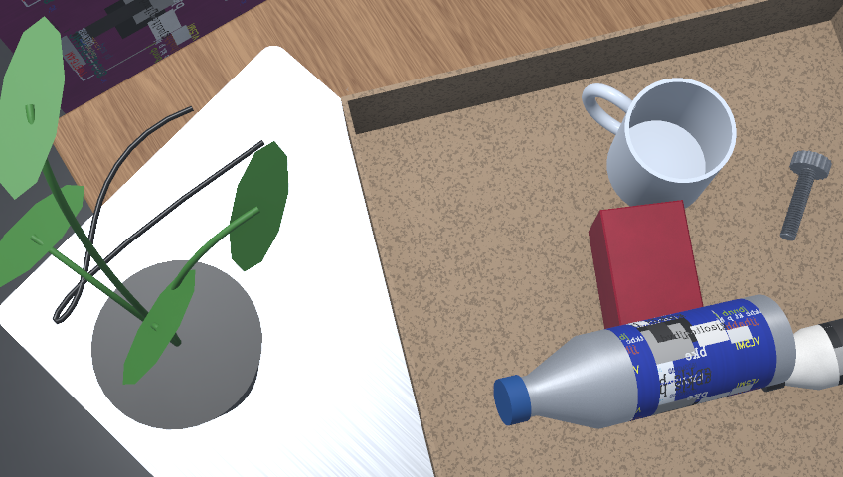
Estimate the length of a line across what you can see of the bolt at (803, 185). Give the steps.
True size ≈ 6.8 cm
Opposite edges: (786, 238), (814, 152)
Apparent size = √((814 - 786)² + (238 - 152)²) = 90 px
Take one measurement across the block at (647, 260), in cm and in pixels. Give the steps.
True size ≈ 7.4 cm
Opposite edges: (594, 270), (692, 252)
Apparent size = √((692 - 594)² + (270 - 252)²) = 100 px
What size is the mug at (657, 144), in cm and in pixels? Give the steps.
True size ≈ 9.0 cm
Opposite edges: (610, 148), (735, 139)
Apparent size = √((735 - 610)² + (148 - 139)²) = 125 px
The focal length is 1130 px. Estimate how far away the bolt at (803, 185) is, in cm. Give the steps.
Depth = focal length × true size / apparent size = 1130 × 6.8 / 90 = 85.4 cm
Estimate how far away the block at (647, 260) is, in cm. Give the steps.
Depth = focal length × true size / apparent size = 1130 × 7.4 / 100 = 83.6 cm
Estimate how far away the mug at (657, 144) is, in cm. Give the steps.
Depth = focal length × true size / apparent size = 1130 × 9.0 / 125 = 81.4 cm
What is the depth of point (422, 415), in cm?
75.3
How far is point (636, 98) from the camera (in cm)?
79.9
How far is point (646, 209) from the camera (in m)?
0.80
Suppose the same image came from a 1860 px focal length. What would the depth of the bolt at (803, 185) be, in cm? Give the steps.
Depth = focal length × true size / apparent size = 1860 × 6.8 / 90 = 140.5 cm
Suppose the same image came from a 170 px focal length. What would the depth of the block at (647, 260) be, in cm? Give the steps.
Depth = focal length × true size / apparent size = 170 × 7.4 / 100 = 12.6 cm
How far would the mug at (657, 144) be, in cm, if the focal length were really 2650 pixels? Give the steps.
Depth = focal length × true size / apparent size = 2650 × 9.0 / 125 = 190.8 cm
